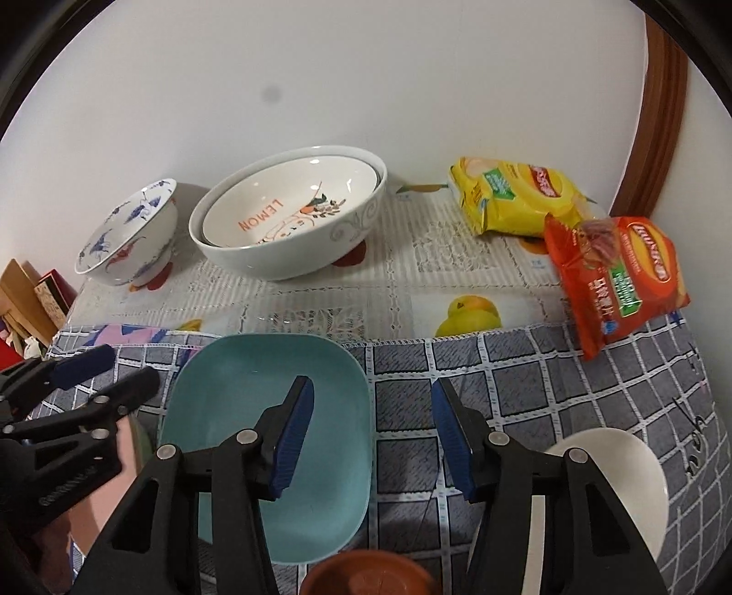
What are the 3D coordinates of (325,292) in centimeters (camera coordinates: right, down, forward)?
(-3.8, -1.6, 22.9)

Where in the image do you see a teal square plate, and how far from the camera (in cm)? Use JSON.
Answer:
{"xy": [332, 442], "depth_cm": 16.0}

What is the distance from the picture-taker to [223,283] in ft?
0.842

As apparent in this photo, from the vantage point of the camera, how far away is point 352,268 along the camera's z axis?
0.252 metres

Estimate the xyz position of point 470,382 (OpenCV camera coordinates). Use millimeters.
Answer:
(65, 47, 175)

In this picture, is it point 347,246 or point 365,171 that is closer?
point 347,246

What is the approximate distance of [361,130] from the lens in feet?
0.950

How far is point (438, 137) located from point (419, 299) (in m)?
0.227

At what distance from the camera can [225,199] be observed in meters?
0.265

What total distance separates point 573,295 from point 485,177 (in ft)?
0.467

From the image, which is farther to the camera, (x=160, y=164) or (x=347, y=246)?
(x=160, y=164)

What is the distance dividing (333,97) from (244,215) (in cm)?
17.3

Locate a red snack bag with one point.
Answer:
(618, 279)

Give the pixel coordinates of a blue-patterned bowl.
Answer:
[131,238]

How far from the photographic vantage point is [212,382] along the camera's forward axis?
181 mm

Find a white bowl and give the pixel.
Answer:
[635, 480]

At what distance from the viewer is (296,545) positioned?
11.9 cm

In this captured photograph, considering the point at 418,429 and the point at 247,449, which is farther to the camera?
the point at 418,429

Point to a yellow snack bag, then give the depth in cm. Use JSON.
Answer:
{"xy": [513, 197], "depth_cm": 23.2}

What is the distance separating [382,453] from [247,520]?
122mm

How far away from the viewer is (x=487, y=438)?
0.239 feet

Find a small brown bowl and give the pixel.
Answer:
(366,575)

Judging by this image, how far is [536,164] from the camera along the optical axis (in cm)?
31.3
